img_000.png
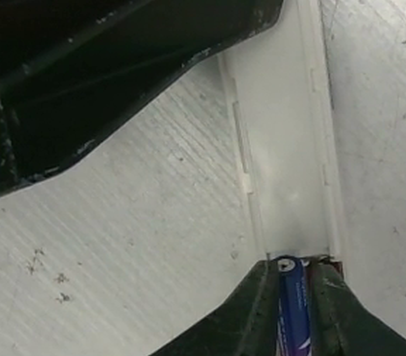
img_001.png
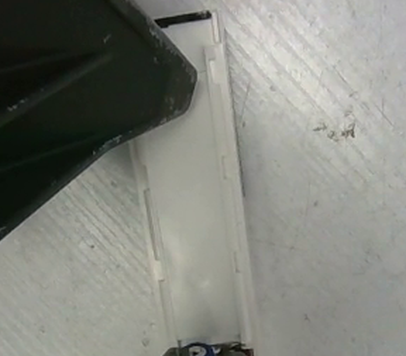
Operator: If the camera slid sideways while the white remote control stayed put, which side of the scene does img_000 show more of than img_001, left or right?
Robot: left
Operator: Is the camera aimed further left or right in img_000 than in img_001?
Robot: left
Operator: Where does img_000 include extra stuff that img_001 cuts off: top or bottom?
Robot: bottom
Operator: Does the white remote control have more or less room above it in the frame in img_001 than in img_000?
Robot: more
